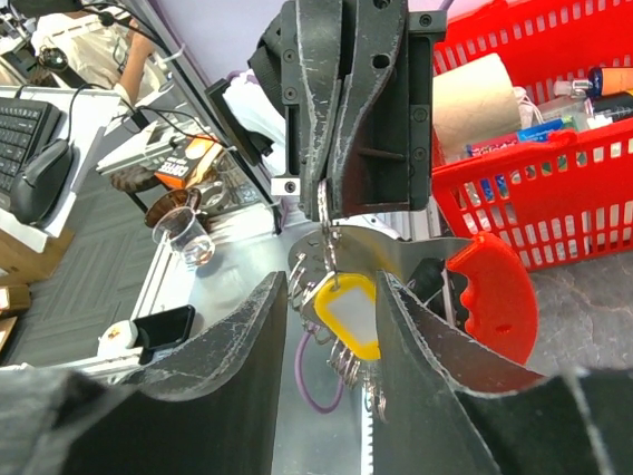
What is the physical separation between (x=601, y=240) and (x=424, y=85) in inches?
17.82

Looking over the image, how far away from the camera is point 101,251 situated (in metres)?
2.715

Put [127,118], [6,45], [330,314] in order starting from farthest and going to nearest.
[6,45], [127,118], [330,314]

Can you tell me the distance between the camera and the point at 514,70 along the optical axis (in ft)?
2.242

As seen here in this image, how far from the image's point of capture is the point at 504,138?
20.73 inches

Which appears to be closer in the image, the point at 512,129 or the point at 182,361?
the point at 182,361

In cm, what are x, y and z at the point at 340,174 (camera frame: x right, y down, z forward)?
(0.8, -2.1, 15.8)

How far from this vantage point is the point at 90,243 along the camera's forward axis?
9.241ft

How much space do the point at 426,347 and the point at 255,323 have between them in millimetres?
36

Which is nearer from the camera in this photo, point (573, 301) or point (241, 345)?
point (241, 345)

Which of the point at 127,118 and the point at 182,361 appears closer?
the point at 182,361

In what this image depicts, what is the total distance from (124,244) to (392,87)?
2668 mm

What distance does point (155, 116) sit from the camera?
0.744 meters

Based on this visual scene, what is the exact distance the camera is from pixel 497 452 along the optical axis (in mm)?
49

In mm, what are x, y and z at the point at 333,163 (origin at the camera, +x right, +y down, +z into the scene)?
(6, -25, 160)

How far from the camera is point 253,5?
2.156ft

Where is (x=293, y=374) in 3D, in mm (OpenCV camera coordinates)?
(-31, 192, 683)

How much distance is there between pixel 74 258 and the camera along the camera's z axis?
9.172 ft

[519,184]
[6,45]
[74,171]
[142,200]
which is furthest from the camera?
[6,45]

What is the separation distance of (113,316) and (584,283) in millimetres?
2133

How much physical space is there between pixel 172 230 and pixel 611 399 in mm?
932

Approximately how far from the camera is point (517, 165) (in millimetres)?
460

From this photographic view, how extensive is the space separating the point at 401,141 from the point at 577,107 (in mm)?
563
